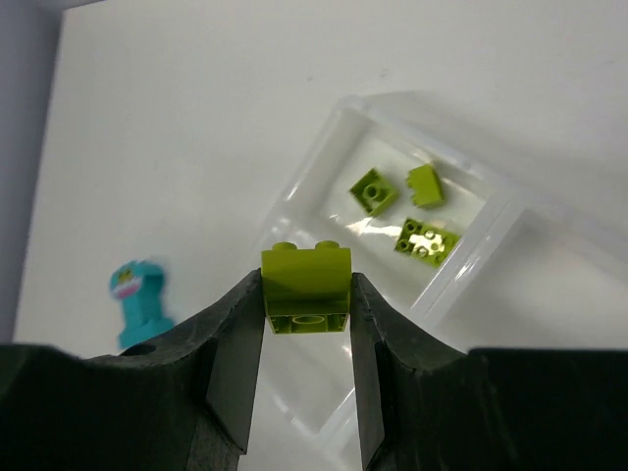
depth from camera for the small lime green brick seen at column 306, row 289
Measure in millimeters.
139 mm
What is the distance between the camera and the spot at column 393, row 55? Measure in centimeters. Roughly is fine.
36 cm
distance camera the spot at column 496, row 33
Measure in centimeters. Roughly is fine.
32 cm
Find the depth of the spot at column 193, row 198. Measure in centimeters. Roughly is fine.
47 cm
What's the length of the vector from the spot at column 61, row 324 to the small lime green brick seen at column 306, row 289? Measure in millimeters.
587 mm
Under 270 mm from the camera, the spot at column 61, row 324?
No
